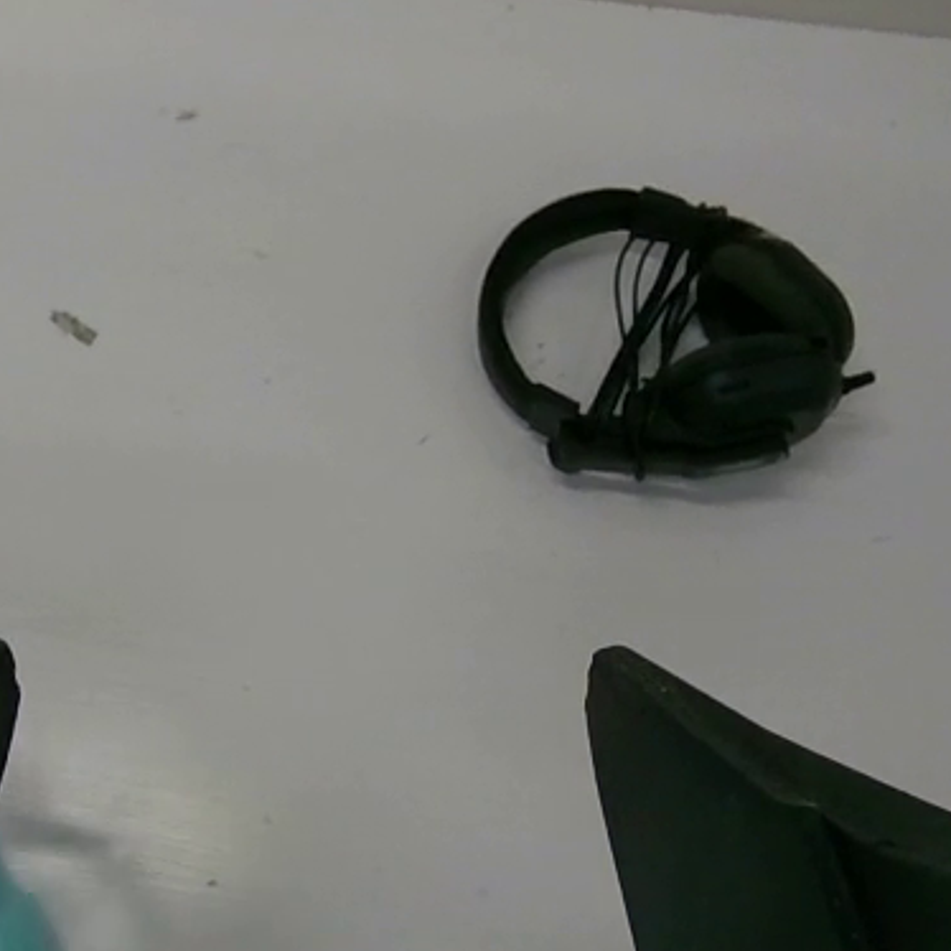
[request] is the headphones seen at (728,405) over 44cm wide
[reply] No
